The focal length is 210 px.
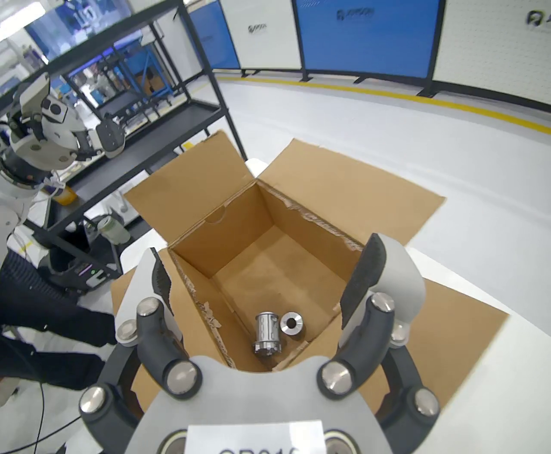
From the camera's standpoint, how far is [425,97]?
1820 mm

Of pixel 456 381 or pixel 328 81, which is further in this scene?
pixel 328 81

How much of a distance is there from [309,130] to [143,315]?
2127 millimetres

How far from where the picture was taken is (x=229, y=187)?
1.420 ft

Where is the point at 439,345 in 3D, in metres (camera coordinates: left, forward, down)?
(-0.137, 0.162, 0.103)

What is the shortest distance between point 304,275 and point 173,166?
0.343 metres

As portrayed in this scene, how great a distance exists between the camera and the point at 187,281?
1.141 feet

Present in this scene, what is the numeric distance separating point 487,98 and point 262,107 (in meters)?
2.162

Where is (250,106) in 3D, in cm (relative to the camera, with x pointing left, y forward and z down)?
(28.7, 261.3, -145.2)

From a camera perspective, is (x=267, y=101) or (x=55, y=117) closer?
(x=55, y=117)

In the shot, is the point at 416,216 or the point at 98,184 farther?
the point at 98,184

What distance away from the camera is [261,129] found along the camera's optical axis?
219.9cm

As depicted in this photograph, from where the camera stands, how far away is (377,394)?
16.2 cm

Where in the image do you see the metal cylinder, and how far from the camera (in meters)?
(266, 333), 0.351 meters

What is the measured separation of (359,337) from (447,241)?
4.182ft

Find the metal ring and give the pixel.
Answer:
[292, 323]

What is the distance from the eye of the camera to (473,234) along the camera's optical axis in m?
0.996

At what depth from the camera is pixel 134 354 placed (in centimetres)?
7.3

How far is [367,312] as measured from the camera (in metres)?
0.070
